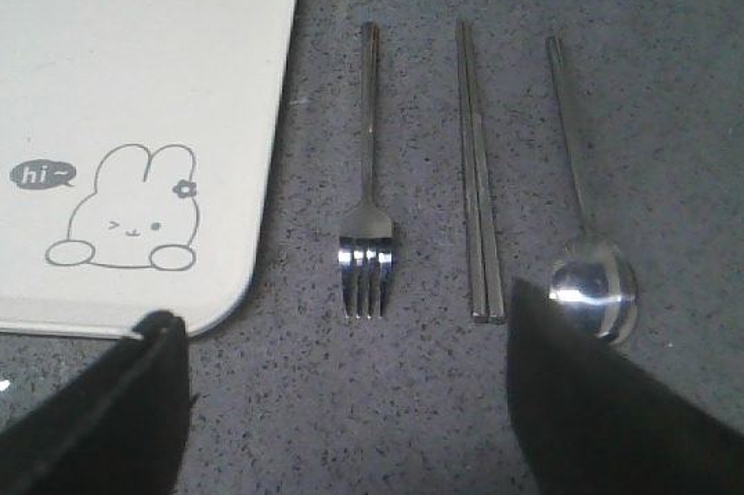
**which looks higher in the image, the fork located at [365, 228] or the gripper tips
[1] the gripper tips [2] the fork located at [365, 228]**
[2]

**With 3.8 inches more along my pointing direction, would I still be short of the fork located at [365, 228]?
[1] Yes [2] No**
[1]

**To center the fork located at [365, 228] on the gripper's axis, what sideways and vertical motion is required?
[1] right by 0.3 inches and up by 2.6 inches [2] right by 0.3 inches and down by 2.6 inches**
[2]

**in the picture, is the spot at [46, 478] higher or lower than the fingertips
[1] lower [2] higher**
[1]

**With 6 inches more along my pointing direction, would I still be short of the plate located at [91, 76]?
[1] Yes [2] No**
[1]

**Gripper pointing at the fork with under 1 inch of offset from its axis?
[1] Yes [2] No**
[2]

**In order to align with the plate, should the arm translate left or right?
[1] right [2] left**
[2]

